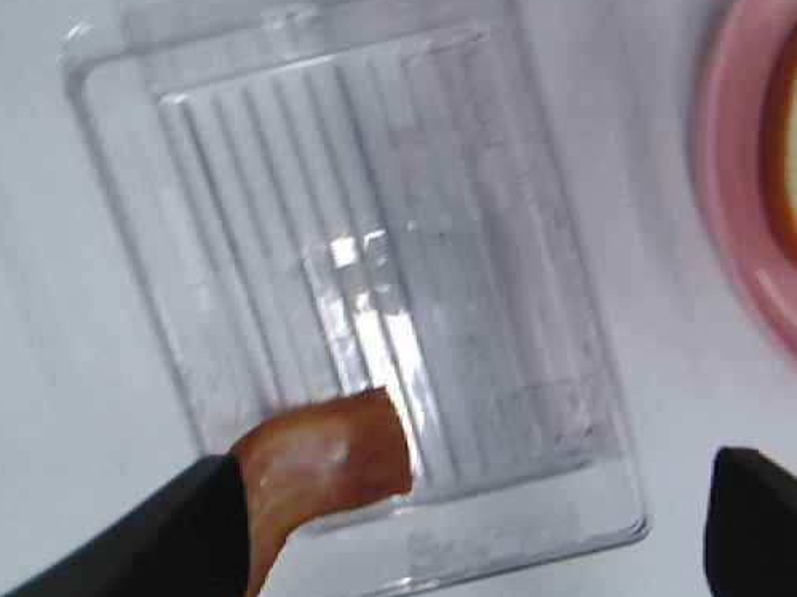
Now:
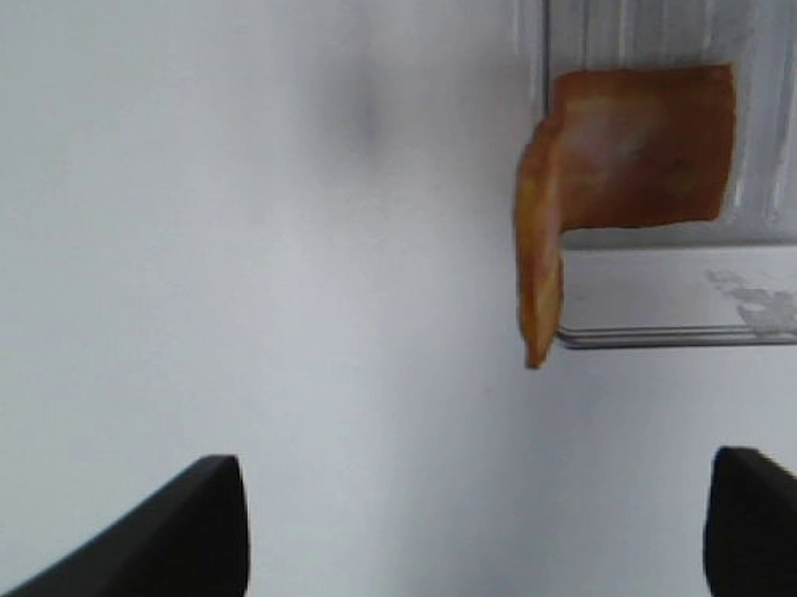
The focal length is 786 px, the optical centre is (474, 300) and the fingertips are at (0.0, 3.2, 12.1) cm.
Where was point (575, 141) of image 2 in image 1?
[291, 460]
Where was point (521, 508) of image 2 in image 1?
out of view
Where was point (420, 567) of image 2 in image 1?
out of view
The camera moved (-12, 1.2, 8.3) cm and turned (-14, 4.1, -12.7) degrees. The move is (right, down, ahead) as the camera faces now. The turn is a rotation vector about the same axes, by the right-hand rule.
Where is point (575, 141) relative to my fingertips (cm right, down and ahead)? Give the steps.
Match in image 1: (291, 460)
Lens distortion: small
With the camera's turn undone = (291, 460) rotated by (14, -4.1, 12.7) degrees = (224, 218)
Shift in x = 224 - 575 = -351 px
Pixels from centre = 224 - 474 = -250 px
Depth = (focal length * move right - pixels from centre * move ahead) / shift = (786 * (-12) - (-250) * 8.3) / (-351) = (-9432 - (-2075)) / (-351) = -7357 / (-351) = 21.0 cm
Right of the camera = (x - centre x) * depth / focal length = (575 - 474) * 21.0 / 786 = 2.7 cm
Down from the camera = (y - centre y) * depth / focal length = (141 - 300) * 21.0 / 786 = -4.2 cm
From the fingertips = (right, down, depth) - fingertips = (2.7, -4.2, 21.0) - (0.0, 3.2, 12.1) = (2.7, -7.4, 8.9) cm
Between the fingers? no
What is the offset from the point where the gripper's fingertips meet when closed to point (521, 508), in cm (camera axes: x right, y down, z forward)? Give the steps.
Match in image 1: out of view, so can't triangulate
Depth by eye ≈ 26.6 cm
Right of the camera = (x - centre x) * depth / focal length = (521 - 474) * 26.6 / 786 = 1.6 cm
Down from the camera = (y - centre y) * depth / focal length = (508 - 300) * 26.6 / 786 = 7.0 cm
From the fingertips = (right, down, depth) - fingertips = (1.6, 7.0, 26.6) - (0.0, 3.2, 12.1) = (1.6, 3.8, 14.5) cm
Between the fingers? no
